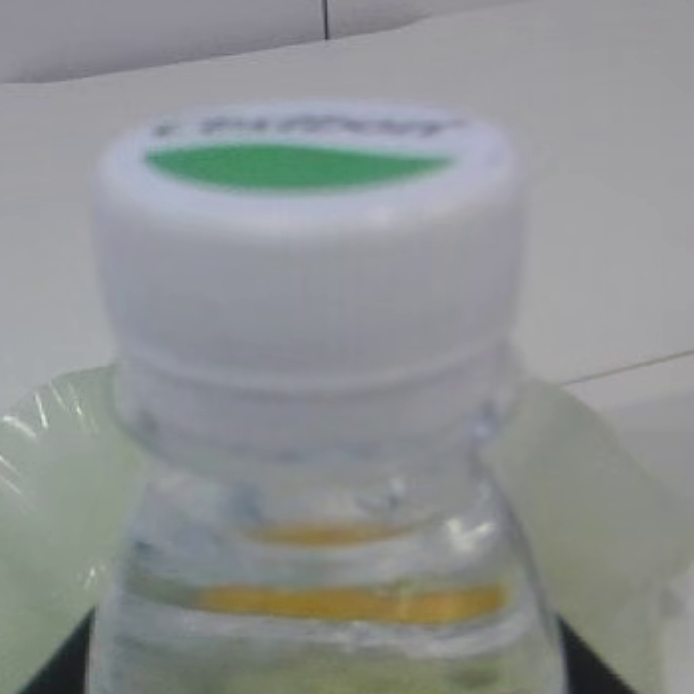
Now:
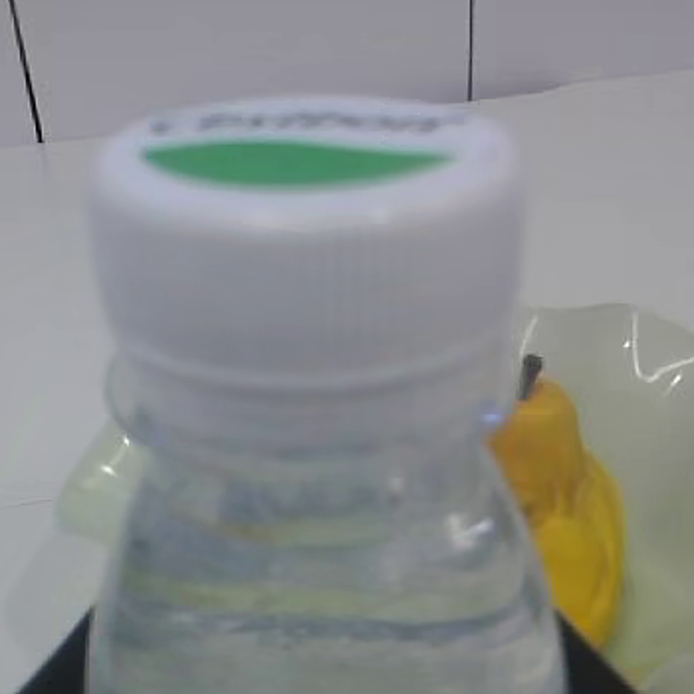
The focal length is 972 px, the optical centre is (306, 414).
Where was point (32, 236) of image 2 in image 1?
out of view
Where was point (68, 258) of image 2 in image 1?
out of view
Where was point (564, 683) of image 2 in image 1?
on the gripper
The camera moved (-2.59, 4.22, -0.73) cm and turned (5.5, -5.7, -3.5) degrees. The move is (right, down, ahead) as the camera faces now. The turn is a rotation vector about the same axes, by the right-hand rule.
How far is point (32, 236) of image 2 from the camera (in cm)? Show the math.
Same point in image 1: out of view, so can't triangulate
Depth by eye ≈ 60.7 cm
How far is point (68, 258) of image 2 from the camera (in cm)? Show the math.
Same point in image 1: out of view, so can't triangulate
Depth by eye ≈ 56.9 cm
